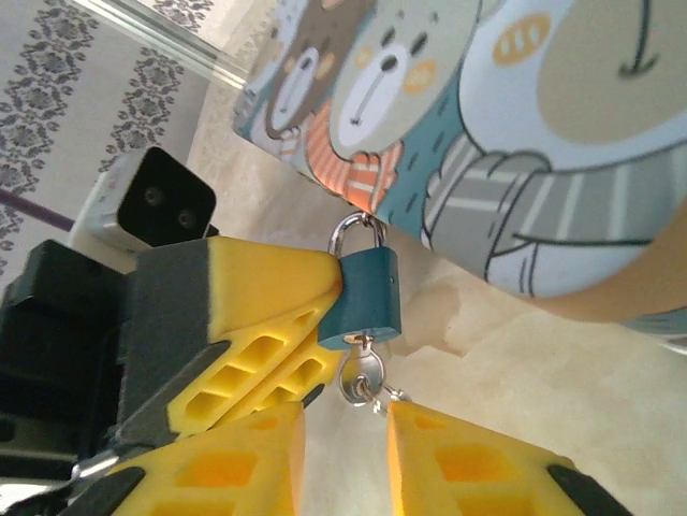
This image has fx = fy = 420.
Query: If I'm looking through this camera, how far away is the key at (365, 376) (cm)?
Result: 11.5 cm
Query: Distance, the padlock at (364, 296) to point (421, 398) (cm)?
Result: 5.6 cm
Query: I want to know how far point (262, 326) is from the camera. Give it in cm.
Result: 11.0 cm
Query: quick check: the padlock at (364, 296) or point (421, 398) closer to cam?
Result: the padlock at (364, 296)
